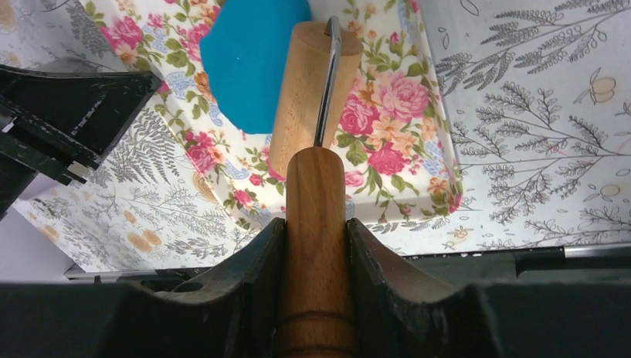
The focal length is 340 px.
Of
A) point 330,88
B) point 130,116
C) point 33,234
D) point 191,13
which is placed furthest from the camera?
point 33,234

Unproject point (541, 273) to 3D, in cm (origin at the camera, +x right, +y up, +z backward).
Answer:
(16.8, -7.0, -24.2)

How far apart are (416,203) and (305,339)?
7.05 inches

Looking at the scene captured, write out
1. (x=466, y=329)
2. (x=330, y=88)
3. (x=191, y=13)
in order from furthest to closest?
(x=191, y=13) > (x=330, y=88) > (x=466, y=329)

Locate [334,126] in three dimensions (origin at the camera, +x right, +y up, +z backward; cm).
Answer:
(1.1, 3.2, -20.2)

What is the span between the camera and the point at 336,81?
180 mm

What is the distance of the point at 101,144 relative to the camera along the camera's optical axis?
0.764ft

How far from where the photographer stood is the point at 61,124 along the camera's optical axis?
0.218 meters

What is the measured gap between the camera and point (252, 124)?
0.855 feet

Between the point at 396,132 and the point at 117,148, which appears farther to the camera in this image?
the point at 117,148

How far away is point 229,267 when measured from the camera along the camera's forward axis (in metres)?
0.089

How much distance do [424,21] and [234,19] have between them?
0.118m

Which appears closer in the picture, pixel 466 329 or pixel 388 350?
pixel 466 329

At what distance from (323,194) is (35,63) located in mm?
344

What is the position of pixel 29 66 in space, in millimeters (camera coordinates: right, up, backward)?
(-278, 109, -326)

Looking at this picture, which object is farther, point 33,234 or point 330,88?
point 33,234

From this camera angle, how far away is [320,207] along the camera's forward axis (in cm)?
13.4

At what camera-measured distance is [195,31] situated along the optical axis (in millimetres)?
232

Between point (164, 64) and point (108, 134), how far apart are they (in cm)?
6.9

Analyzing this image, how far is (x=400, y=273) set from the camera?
8.4 centimetres

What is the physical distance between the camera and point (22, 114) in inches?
7.81

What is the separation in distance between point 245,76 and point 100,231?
0.409 metres

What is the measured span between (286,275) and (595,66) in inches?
7.25
